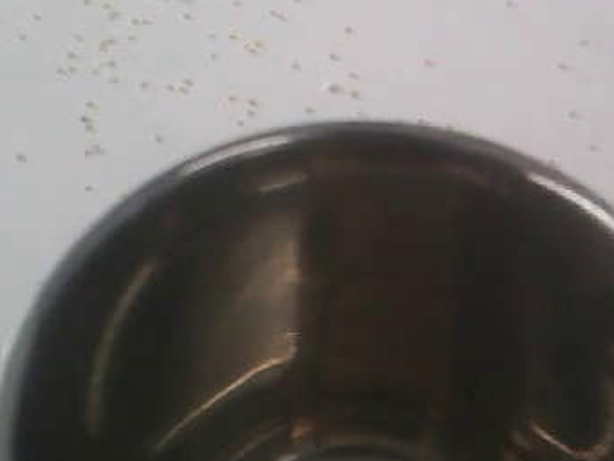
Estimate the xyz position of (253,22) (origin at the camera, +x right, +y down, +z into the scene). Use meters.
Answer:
(-0.015, -0.060, 0.256)

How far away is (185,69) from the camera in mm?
245

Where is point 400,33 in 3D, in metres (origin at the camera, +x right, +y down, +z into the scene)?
(0.026, -0.055, 0.247)

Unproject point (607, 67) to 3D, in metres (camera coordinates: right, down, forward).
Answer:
(0.079, -0.043, 0.229)

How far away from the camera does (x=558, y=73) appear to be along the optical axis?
229mm

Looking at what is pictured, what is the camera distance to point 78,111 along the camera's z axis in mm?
238

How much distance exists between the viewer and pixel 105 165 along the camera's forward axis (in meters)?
0.223

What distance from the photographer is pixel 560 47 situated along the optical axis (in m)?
0.236

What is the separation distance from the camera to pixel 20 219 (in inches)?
8.42

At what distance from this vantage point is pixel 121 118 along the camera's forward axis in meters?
0.234

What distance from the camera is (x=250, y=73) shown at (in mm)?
241

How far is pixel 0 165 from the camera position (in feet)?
0.744
